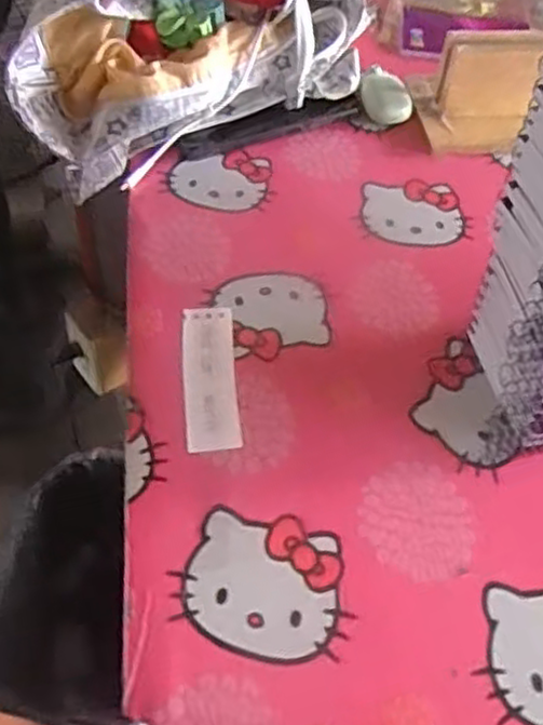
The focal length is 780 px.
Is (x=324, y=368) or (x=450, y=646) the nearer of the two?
(x=450, y=646)

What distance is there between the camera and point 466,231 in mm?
578

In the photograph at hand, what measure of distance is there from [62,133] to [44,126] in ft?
0.052

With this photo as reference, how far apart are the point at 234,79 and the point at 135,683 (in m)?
0.443

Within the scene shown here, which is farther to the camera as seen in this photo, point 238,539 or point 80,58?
point 80,58

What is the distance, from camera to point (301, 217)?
1.909 ft

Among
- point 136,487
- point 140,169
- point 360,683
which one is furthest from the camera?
point 140,169

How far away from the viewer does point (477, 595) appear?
1.382ft

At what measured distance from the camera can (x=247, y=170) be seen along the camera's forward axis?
0.612 m

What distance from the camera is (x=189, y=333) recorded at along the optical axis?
514 millimetres

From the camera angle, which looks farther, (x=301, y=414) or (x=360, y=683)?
(x=301, y=414)

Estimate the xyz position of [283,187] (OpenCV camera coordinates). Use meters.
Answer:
(0.010, -0.140, 0.609)

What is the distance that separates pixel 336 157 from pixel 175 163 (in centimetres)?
13.4

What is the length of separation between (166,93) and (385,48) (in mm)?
276

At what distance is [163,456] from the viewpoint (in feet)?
1.511

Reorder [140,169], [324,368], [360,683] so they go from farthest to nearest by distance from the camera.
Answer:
[140,169] > [324,368] > [360,683]

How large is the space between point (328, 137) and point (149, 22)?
6.98 inches

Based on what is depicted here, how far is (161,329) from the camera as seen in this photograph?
0.516 meters

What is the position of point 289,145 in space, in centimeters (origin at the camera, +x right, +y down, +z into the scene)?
(1.6, -18.3, 63.7)

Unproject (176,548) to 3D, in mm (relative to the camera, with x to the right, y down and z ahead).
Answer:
(-50, 97, 428)

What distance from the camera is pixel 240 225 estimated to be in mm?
579

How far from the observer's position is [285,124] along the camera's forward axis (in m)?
0.642

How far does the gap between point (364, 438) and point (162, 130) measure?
11.71 inches
